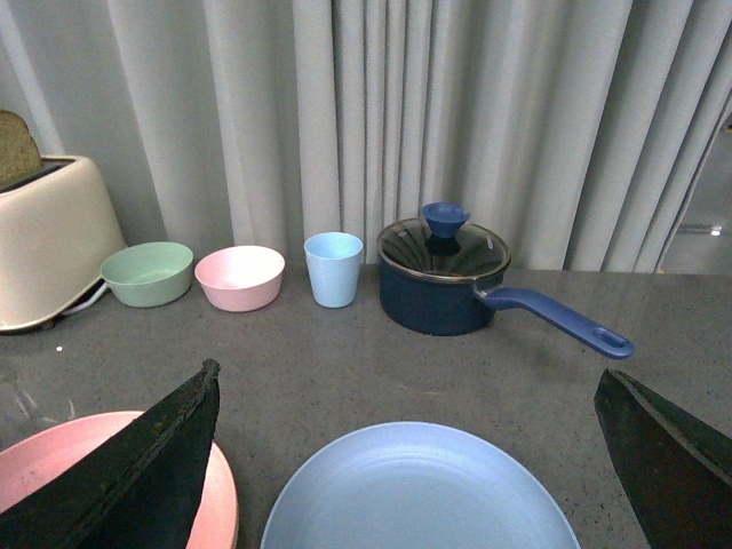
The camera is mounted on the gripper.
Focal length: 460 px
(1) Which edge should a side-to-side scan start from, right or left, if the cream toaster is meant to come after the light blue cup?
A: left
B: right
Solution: B: right
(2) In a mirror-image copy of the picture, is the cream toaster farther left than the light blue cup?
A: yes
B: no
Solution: B: no
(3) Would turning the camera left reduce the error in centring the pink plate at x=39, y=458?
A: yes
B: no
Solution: A: yes
